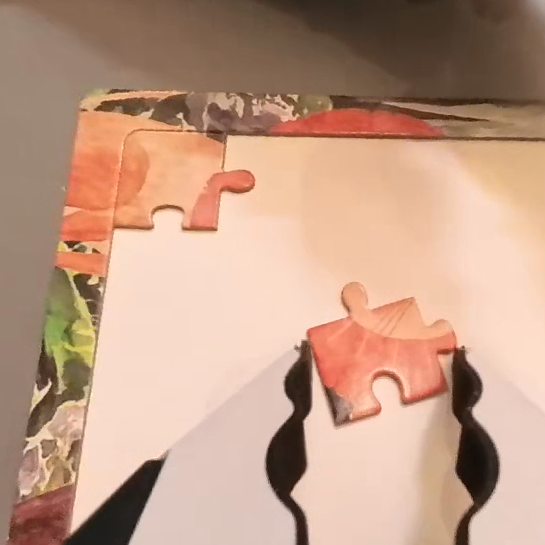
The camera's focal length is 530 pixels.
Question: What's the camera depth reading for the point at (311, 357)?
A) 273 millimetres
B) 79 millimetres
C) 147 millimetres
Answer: C)

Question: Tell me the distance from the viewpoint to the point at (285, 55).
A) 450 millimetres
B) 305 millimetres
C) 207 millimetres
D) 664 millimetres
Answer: C)

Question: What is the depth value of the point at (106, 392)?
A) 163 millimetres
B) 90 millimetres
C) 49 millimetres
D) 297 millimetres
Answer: A)

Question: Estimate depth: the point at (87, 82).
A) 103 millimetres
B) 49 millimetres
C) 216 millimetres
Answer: C)

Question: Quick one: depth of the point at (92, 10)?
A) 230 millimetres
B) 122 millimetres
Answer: A)

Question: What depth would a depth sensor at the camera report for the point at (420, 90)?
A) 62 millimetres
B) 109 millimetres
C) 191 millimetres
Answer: C)

